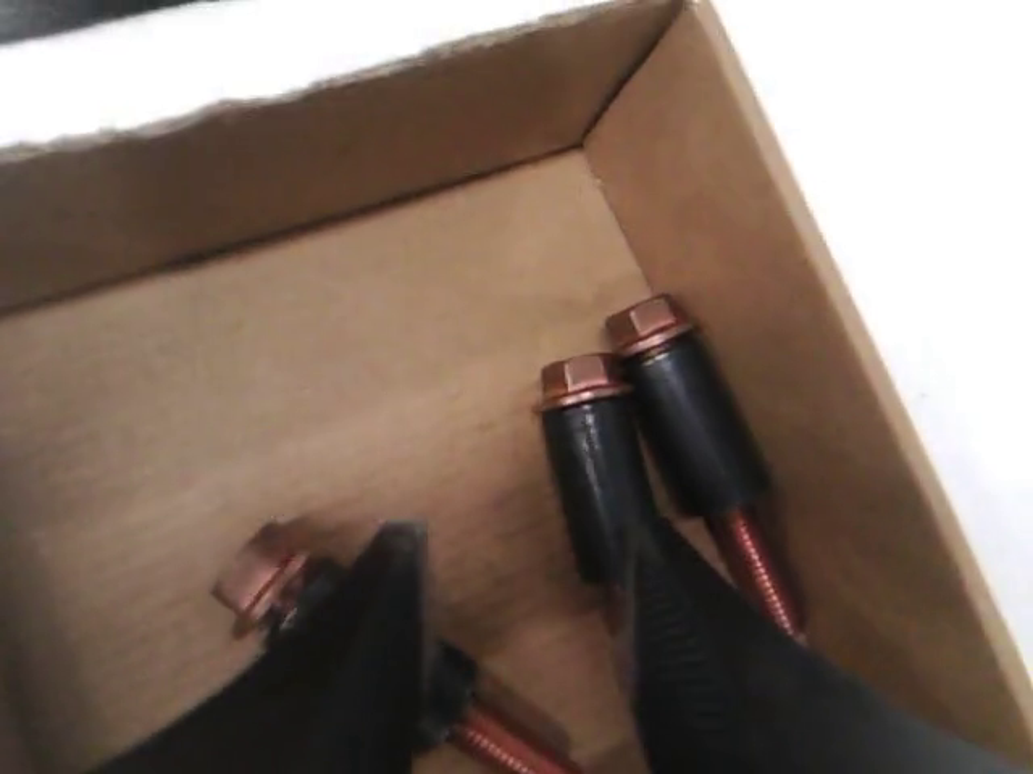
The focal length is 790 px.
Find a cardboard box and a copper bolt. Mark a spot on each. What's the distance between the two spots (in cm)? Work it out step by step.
Cardboard box: pixel (292, 305), depth ≈ 16.3 cm
Copper bolt: pixel (260, 584), depth ≈ 13.9 cm
Gap across the image ≈ 5.0 cm
Depth gap = 16.3 - 13.9 = 2.4 cm
Straight-line distance = sqrt(gap across the image^2 + depth gap^2) = sqrt(5.0^2 + 2.4^2) = 5.5 cm
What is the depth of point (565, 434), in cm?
15.4
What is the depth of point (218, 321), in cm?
15.9
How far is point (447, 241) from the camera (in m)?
0.175
